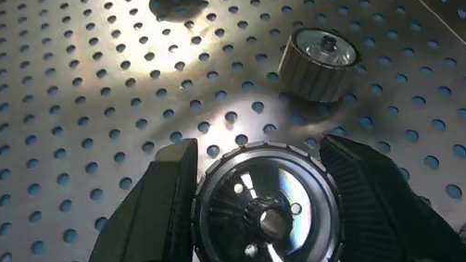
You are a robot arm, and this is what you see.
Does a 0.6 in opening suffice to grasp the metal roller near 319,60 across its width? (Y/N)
N
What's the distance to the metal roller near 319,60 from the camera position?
approx. 0.168 m
